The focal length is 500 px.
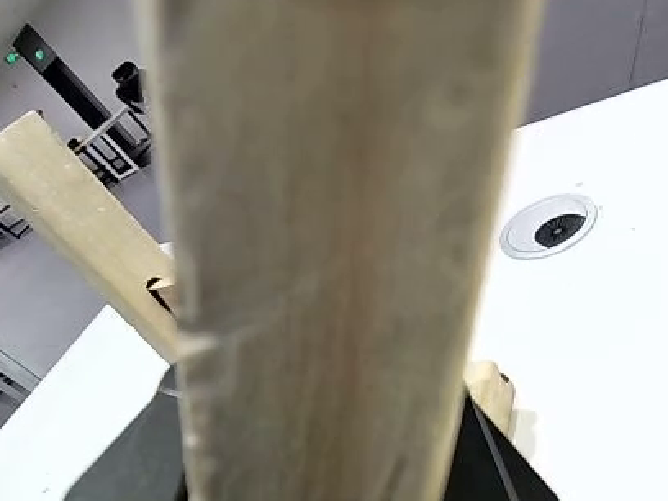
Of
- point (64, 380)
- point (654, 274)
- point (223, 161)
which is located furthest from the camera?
point (64, 380)

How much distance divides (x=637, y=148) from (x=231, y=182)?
0.36m

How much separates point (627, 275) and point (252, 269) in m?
0.27

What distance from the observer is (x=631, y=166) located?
325mm

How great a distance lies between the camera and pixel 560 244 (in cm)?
30.3

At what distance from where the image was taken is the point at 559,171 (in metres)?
0.36

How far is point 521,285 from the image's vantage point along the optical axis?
11.64 inches

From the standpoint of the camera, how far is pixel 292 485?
4.9cm

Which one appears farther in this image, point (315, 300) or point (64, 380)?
point (64, 380)

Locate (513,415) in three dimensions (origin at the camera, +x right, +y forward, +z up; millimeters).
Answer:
(85, 231, -78)

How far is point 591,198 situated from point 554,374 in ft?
0.44

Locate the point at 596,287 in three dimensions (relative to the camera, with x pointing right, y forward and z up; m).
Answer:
(0.138, 0.266, -0.020)

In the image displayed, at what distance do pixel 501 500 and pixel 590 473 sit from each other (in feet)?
0.56

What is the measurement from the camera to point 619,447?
0.645ft

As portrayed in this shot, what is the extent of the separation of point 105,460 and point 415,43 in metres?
0.06

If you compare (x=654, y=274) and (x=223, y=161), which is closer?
(x=223, y=161)

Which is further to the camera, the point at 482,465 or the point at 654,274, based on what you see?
the point at 654,274

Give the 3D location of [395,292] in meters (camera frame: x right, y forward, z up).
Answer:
(0.006, 0.046, -0.004)

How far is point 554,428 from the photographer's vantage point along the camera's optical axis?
0.22m

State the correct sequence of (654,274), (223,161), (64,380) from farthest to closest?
(64,380) → (654,274) → (223,161)

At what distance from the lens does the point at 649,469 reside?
18.4cm

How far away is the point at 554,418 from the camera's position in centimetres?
22.1

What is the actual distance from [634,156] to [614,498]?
8.97 inches
